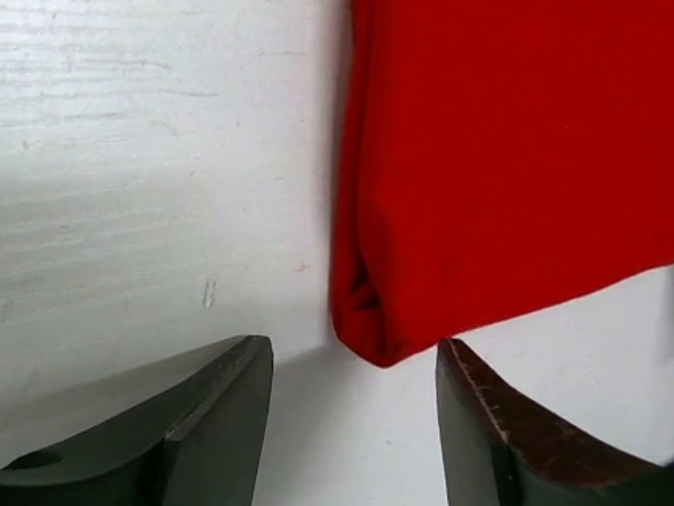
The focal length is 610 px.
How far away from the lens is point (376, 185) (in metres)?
0.15

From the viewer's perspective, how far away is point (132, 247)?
0.13 m

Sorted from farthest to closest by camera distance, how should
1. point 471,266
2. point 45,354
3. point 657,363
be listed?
point 657,363 > point 471,266 > point 45,354

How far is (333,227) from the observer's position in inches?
6.20

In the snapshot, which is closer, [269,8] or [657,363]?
[269,8]

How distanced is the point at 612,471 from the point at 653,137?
220mm

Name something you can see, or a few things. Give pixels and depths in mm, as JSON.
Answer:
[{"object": "red t-shirt", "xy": [556, 107], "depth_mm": 201}]

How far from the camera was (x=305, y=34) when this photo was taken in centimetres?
14.0

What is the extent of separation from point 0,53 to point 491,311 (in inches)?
6.12

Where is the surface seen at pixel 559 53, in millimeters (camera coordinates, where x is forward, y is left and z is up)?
(195, -72, 64)

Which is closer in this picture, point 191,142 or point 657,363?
point 191,142

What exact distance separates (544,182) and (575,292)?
5.7 cm

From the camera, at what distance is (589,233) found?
23.4 cm

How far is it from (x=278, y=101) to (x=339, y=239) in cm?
3.8

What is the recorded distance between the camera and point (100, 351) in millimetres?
127

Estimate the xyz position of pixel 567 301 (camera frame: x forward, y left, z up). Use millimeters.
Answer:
(240, -93, -20)

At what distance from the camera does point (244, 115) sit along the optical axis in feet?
0.44

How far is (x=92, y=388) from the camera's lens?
0.418 ft
